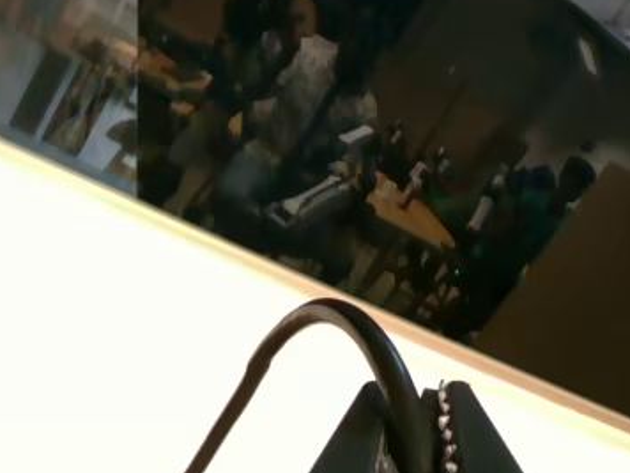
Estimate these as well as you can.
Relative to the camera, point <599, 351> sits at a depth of 107.2 centimetres.
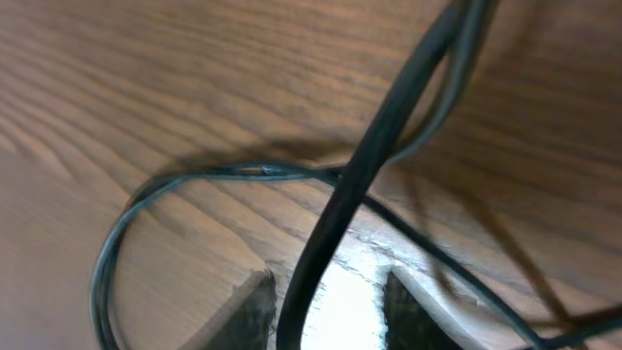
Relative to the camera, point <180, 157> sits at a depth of 18.4 centimetres.
